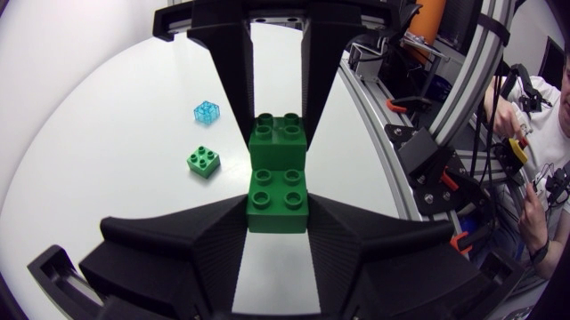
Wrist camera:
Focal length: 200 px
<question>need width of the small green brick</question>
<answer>36 millimeters.</answer>
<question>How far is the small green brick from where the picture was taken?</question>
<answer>243 millimeters.</answer>
